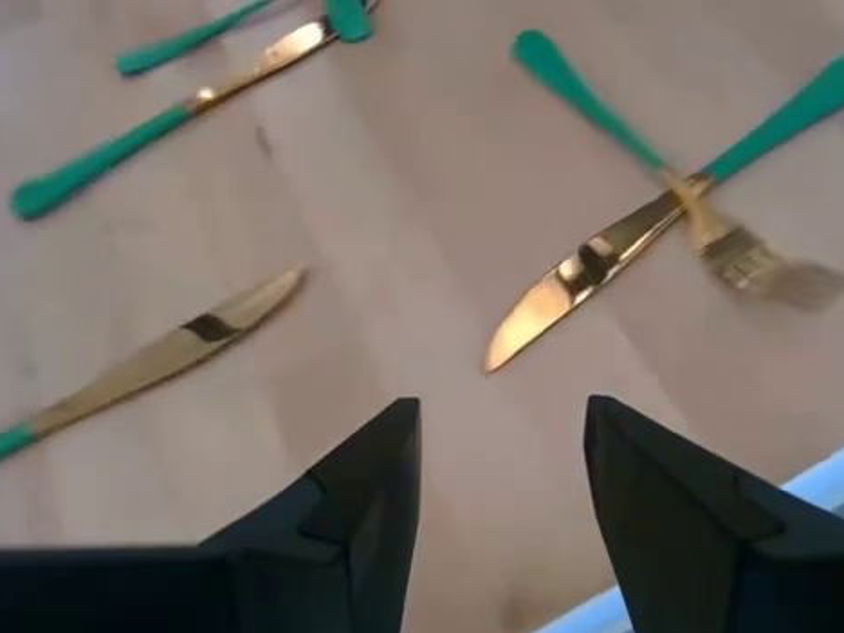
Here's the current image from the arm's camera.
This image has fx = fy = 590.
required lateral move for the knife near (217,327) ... left
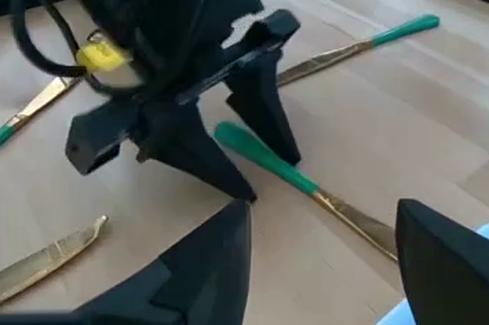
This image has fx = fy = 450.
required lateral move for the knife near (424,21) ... right
